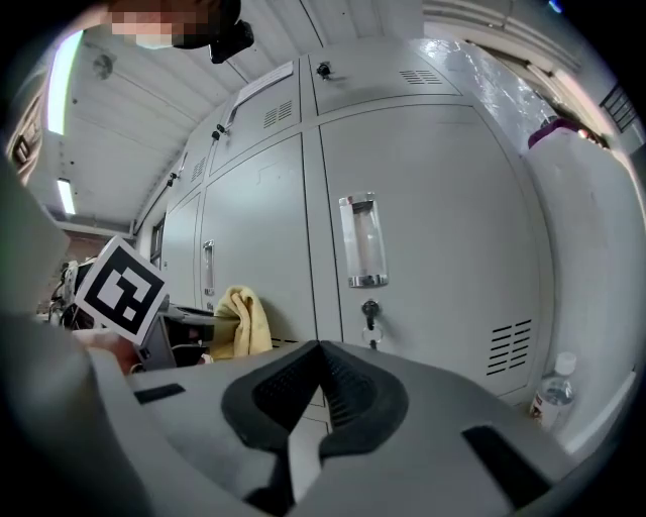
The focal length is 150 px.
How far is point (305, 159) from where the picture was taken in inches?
7.84

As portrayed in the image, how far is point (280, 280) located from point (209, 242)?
0.634 ft

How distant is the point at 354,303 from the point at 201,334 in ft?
0.571

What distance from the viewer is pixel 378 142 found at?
0.164 metres

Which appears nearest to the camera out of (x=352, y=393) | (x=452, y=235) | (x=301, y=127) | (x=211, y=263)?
(x=352, y=393)

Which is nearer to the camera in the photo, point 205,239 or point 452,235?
point 452,235

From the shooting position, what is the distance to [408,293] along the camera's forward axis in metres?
0.144

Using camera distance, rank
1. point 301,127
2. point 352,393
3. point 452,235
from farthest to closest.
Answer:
point 301,127 → point 452,235 → point 352,393

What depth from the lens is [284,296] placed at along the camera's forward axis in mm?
194

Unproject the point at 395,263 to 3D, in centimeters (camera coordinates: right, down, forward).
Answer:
(7.6, 0.0, 15.1)

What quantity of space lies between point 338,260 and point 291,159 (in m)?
0.175

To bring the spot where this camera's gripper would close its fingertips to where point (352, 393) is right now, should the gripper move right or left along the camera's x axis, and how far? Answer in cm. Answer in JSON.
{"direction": "right", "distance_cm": 2.3}

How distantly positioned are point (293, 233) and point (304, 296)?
0.082m

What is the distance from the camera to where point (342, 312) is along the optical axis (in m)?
0.166

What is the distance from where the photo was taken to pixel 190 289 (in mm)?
286

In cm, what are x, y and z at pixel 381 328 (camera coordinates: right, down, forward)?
(6.2, 7.0, 15.1)

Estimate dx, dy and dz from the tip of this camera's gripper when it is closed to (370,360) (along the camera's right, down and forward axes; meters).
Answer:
(0.034, 0.001, -0.032)

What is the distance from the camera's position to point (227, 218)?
0.812 feet

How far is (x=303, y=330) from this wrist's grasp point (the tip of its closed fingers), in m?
0.083

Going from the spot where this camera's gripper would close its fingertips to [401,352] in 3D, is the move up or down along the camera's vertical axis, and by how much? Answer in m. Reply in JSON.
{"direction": "down", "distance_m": 0.044}

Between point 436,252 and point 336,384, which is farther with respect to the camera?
point 436,252

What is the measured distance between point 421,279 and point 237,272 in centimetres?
25.4

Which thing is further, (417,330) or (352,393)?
(417,330)

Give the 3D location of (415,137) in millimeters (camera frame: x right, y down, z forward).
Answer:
(120, -163, 147)

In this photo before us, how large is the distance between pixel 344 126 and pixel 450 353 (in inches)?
12.76

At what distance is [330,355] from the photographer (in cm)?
9.0

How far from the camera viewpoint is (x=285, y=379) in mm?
68
